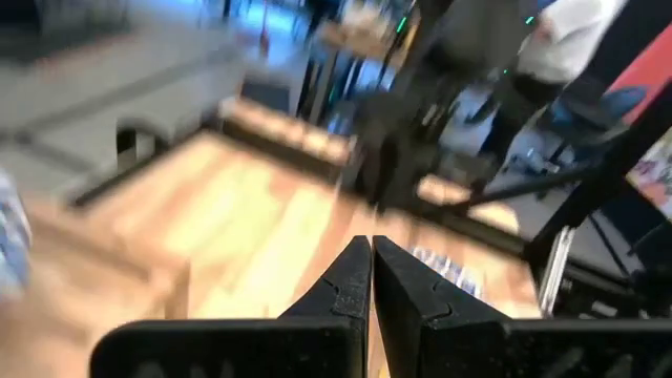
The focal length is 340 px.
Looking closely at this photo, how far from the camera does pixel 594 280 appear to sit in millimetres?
697

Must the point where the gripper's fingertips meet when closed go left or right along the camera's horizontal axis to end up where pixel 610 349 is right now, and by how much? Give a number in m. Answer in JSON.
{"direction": "right", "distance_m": 0.019}

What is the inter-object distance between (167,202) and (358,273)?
559mm

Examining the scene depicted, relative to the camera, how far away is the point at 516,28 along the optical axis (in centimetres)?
27.0

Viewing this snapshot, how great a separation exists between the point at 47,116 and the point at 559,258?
2.46 m

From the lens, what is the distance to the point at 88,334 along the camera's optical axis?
0.684ft

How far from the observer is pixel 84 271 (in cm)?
24.0

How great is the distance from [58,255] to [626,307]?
92.6 cm

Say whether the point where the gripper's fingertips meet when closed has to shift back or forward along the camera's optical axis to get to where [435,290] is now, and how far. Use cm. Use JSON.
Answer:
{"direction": "back", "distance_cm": 4.1}

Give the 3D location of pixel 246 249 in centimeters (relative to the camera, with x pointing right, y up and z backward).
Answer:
(-14.5, -8.9, -52.7)

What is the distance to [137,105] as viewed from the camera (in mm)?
2242

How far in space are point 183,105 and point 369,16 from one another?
4.673 ft

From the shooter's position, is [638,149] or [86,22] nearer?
[638,149]

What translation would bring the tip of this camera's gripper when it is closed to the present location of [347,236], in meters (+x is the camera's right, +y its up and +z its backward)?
(0.004, -0.062, -0.510)

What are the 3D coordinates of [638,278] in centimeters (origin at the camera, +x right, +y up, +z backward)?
(64.2, -18.6, -72.1)

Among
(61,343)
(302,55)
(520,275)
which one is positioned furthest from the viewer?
(302,55)

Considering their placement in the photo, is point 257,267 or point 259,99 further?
point 259,99

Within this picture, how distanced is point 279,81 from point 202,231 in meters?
2.93

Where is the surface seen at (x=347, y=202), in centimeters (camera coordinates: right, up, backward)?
(1.6, -2.1, -70.7)

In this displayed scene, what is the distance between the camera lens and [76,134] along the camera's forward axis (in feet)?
6.02

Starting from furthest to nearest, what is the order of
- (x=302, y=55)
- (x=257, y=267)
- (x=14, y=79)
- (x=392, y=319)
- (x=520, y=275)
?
(x=302, y=55)
(x=14, y=79)
(x=520, y=275)
(x=257, y=267)
(x=392, y=319)

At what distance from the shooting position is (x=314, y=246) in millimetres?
575

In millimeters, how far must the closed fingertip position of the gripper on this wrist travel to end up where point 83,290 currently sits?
225

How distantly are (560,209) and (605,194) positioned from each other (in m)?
0.08

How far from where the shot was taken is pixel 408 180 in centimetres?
35.4

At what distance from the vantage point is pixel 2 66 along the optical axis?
2.13 meters

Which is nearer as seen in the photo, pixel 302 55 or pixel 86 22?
pixel 86 22
